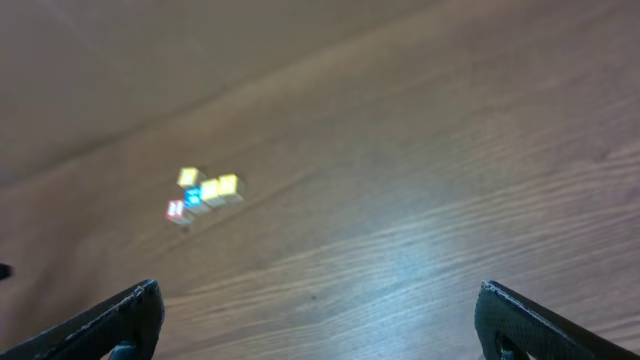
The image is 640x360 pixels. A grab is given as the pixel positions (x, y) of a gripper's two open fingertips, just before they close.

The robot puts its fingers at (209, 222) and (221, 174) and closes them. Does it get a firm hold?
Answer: Yes

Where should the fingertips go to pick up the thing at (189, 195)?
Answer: [[200, 215], [203, 171]]

